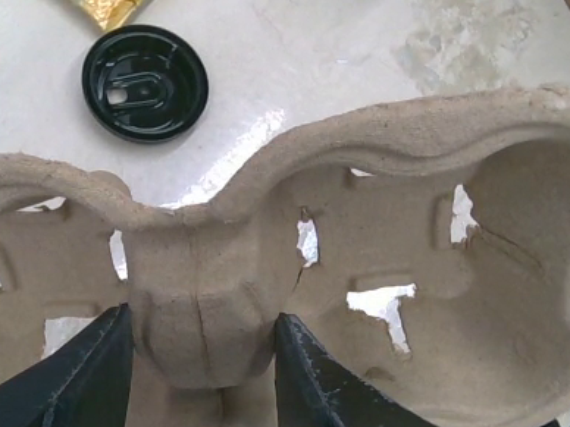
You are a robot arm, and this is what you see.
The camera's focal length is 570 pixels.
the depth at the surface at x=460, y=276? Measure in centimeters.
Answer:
17.6 centimeters
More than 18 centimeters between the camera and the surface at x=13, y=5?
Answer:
yes
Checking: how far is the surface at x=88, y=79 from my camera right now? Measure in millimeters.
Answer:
388 millimeters
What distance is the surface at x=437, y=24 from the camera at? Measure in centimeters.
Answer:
50.8 centimeters
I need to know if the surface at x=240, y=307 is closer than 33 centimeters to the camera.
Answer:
yes
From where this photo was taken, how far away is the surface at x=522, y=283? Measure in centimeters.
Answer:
16.1 centimeters
